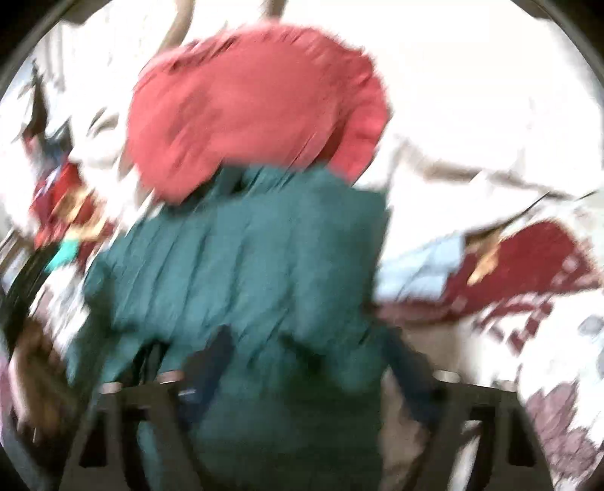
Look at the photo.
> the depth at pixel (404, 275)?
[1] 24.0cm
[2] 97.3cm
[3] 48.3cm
1
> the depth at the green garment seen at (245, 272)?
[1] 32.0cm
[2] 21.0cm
2
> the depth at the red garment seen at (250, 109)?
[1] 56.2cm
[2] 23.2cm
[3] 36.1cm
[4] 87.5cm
2
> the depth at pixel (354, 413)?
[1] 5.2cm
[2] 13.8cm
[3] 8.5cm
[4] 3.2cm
2
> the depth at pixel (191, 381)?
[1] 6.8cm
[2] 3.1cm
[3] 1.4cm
1
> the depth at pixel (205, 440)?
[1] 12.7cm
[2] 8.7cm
1
